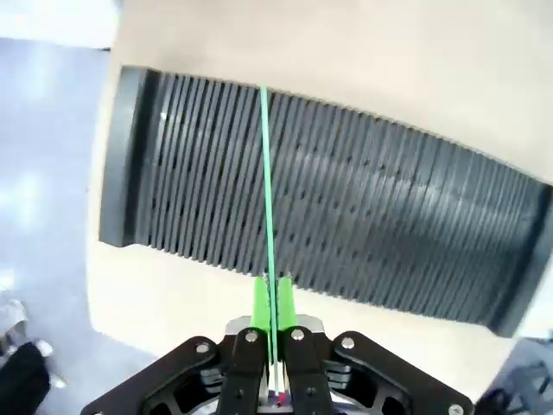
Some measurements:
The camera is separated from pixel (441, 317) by 30.0 cm.
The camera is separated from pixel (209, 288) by 33.3 cm.
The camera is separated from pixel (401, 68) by 26.6 cm.
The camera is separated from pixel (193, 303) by 34.0 cm.
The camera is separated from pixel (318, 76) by 27.7 cm.
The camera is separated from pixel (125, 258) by 34.2 cm.
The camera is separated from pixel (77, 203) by 123.5 cm.
